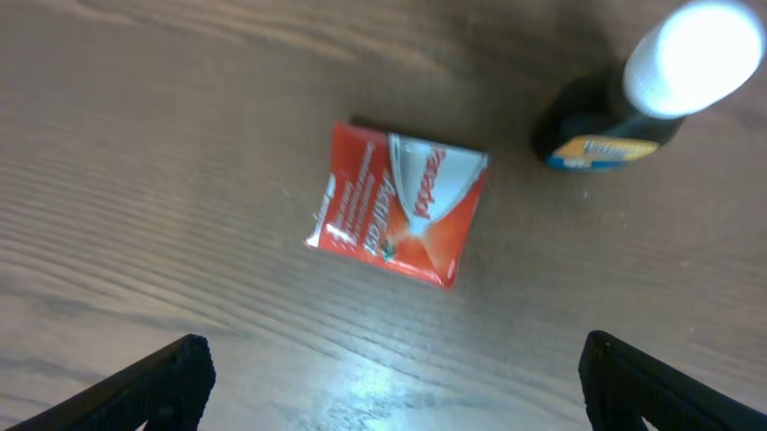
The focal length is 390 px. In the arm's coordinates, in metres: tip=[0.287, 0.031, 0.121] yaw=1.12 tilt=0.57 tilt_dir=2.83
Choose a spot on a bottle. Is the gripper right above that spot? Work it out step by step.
Bottle: pixel (616, 114)
Where the gripper would land: (405, 298)
Gap right in the image ≈ 0.083 m
Gap up in the image ≈ 0.078 m
Image right, in the arm's axes = (cos(yaw), sin(yaw)) = (cos(1.12), sin(1.12)) = (0.436, 0.900)
Image up, in the arm's axes = (-sin(yaw), cos(yaw)) = (-0.900, 0.436)
Move = gap right × image right + gap up × image up = 0.083 × (0.436, 0.900) + 0.078 × (-0.900, 0.436) = (-0.034, 0.109) m
New position = tip + move = (0.287, 0.031) + (-0.034, 0.109) = (0.253, 0.140) m
Distance to move = √((-0.034)² + 0.109²) = 0.114 m
Lined up (within 0.02 m)? 0.114 ≥ 0.02, so no
